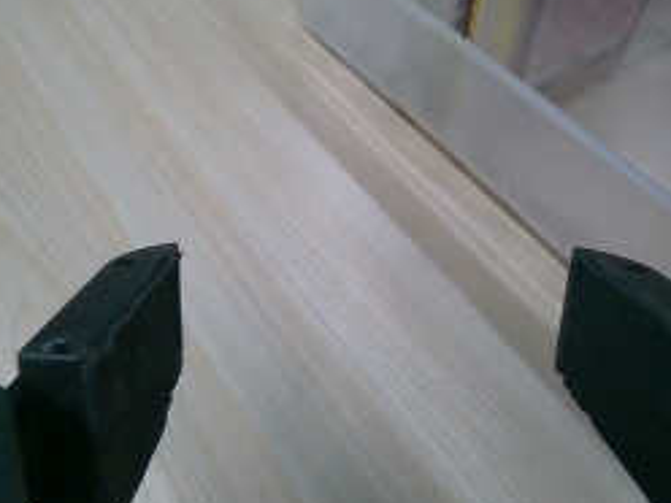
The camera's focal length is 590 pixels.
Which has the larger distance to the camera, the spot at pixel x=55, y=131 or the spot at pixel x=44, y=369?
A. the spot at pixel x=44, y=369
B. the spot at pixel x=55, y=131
B. the spot at pixel x=55, y=131
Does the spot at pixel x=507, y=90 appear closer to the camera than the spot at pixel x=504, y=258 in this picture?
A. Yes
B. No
A. Yes
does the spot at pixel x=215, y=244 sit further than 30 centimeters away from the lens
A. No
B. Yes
A. No
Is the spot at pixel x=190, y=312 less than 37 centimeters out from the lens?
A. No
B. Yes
B. Yes
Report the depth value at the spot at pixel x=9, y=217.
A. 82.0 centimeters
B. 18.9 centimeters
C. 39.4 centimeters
B. 18.9 centimeters
